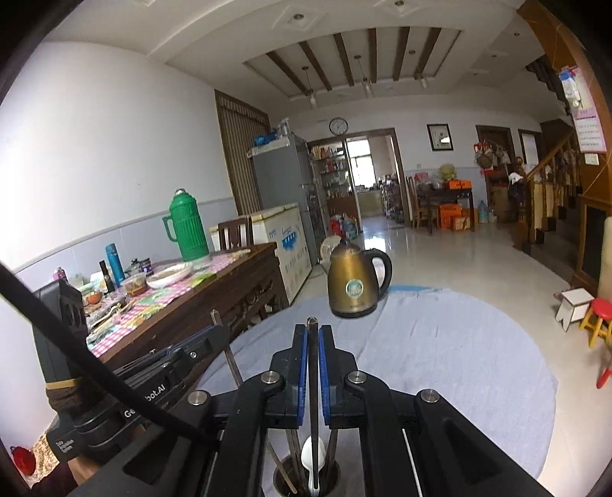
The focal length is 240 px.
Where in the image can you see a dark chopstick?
(313, 382)

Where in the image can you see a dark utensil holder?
(306,478)

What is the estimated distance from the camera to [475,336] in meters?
0.464

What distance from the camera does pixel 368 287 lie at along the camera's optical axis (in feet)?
2.211

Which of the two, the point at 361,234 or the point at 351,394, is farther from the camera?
the point at 361,234

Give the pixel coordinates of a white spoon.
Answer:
(306, 455)

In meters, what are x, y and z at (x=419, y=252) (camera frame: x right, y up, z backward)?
(1.440, 0.224, -2.859)

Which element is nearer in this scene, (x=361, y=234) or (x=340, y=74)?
(x=340, y=74)

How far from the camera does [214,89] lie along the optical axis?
2.045m

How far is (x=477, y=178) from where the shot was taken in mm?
3546

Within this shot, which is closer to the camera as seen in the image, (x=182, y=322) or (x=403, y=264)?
(x=182, y=322)

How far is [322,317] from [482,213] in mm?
4550

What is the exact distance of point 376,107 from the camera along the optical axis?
358.8 cm

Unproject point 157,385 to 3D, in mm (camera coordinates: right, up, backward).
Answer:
(-80, -61, -94)

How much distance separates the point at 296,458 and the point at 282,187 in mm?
3001

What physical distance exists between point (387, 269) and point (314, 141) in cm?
430.1

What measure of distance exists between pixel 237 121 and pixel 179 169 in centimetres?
143.5

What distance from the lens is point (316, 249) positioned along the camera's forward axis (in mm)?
3116

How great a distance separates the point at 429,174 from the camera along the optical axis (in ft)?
12.525

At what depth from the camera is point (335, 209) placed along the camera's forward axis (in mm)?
4551
